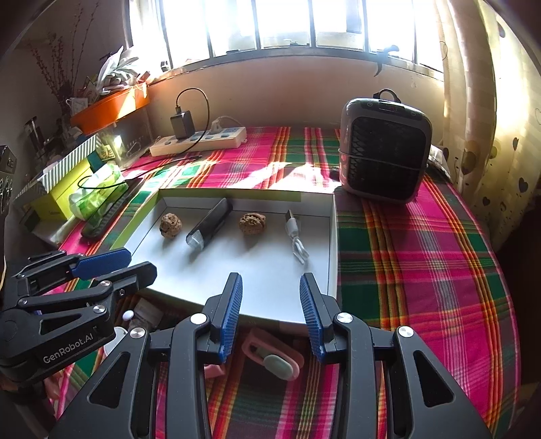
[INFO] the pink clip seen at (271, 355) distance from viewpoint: 0.123 metres
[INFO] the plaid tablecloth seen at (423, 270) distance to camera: 0.177 metres
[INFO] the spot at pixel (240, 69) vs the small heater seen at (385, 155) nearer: the small heater seen at (385, 155)
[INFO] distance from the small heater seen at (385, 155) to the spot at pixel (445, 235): 0.137 metres
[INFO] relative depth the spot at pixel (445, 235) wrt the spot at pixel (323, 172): -0.118 metres
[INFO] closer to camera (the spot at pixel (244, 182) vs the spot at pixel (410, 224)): the spot at pixel (410, 224)
